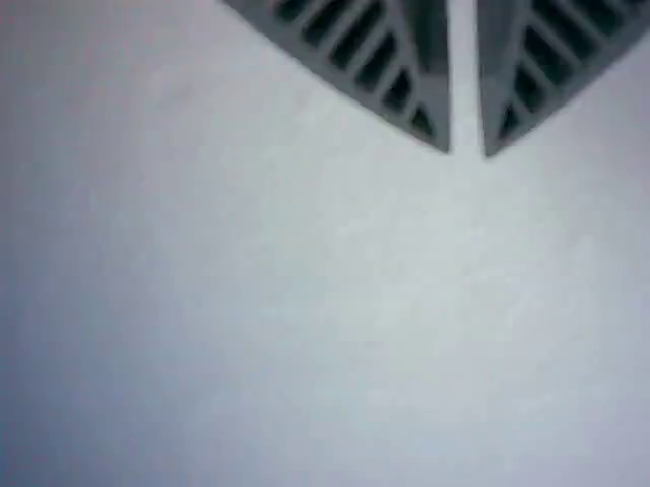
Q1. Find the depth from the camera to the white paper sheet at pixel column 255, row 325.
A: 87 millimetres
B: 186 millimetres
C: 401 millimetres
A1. B

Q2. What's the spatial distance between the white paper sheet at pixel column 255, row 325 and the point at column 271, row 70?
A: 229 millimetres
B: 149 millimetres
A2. B

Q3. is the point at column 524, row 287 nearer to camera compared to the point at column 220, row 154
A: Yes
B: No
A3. A

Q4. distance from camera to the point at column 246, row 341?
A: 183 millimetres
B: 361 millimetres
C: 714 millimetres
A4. A

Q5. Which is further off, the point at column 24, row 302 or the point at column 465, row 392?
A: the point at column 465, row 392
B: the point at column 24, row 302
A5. B

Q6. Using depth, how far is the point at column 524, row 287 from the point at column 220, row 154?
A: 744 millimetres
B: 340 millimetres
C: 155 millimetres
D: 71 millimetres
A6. C

